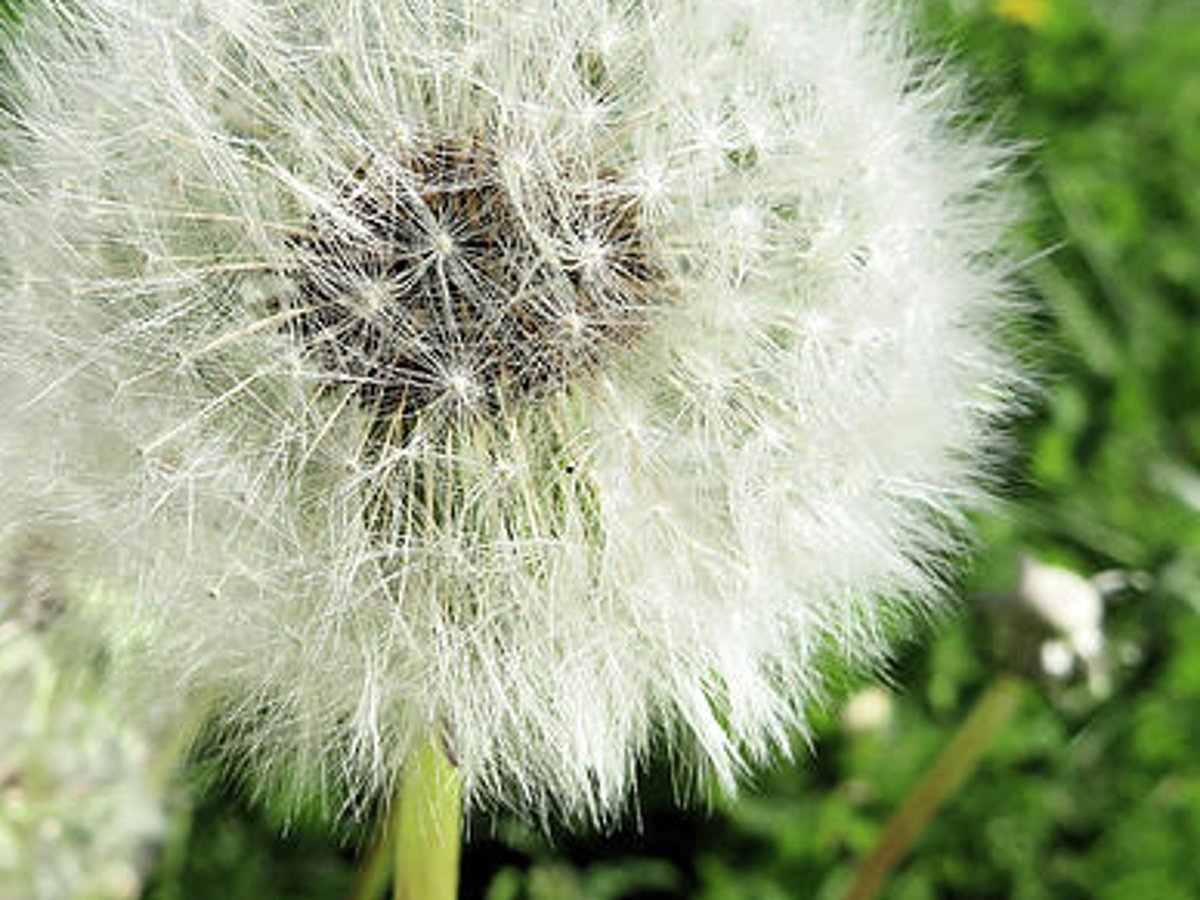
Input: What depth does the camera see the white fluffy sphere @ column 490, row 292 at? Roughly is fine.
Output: 0.08 meters
